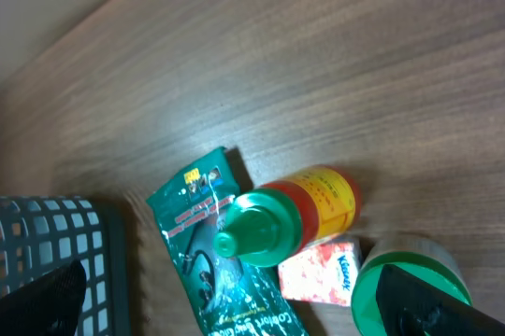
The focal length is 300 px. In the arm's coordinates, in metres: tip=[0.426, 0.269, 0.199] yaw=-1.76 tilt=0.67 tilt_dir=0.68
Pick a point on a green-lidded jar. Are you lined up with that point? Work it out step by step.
Green-lidded jar: pixel (407, 251)
Spot straight below the gripper: (298, 236)
Gap right in the picture ≈ 0.046 m
Gap up in the picture ≈ -0.021 m
Picture right, in the arm's axes = (cos(yaw), sin(yaw)) = (cos(-1.76), sin(-1.76)) = (-0.188, -0.982)
Picture up, in the arm's axes = (-sin(yaw), cos(yaw)) = (0.982, -0.188)
Move = gap right × picture right + gap up × picture up = 0.046 × (-0.188, -0.982) + (-0.021) × (0.982, -0.188) = (-0.029, -0.041) m
New position = tip + move = (0.426, 0.269) + (-0.029, -0.041) = (0.397, 0.228) m
Length of the move = √((-0.029)² + (-0.041)²) = 0.050 m
Lined up (within 0.02 m)? 0.050 ≥ 0.02, so no
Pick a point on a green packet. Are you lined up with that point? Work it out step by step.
Green packet: pixel (240, 307)
Spot straight below the gripper: (298, 236)
Gap right in the picture ≈ -0.106 m
Gap up in the picture ≈ -0.116 m
Picture right, in the arm's axes = (cos(yaw), sin(yaw)) = (cos(-1.76), sin(-1.76)) = (-0.188, -0.982)
Picture up, in the arm's axes = (-sin(yaw), cos(yaw)) = (0.982, -0.188)
Move = gap right × picture right + gap up × picture up = -0.106 × (-0.188, -0.982) + (-0.116) × (0.982, -0.188) = (-0.094, 0.126) m
New position = tip + move = (0.426, 0.269) + (-0.094, 0.126) = (0.332, 0.395) m
Length of the move = √((-0.094)² + 0.126²) = 0.157 m
Lined up (within 0.02 m)? 0.157 ≥ 0.02, so no
